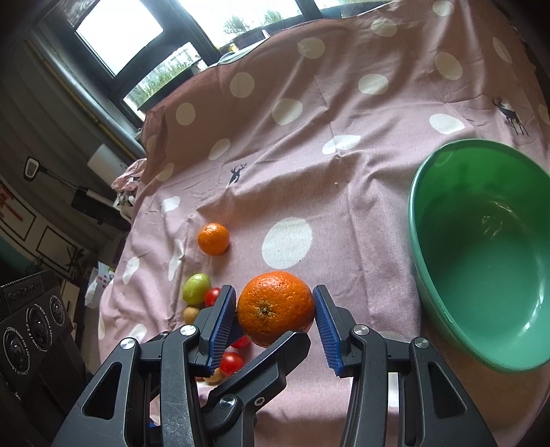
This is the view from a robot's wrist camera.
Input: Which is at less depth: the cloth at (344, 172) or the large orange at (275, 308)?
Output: That's the large orange.
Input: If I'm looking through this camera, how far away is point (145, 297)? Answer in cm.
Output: Maybe 30.9 cm.
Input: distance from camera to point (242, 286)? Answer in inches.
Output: Depth: 10.2 in.
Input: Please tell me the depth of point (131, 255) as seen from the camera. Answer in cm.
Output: Its depth is about 43.5 cm.
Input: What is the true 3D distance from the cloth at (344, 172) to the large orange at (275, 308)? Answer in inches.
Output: I'd say 8.3 in.
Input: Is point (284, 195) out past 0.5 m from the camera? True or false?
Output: False.
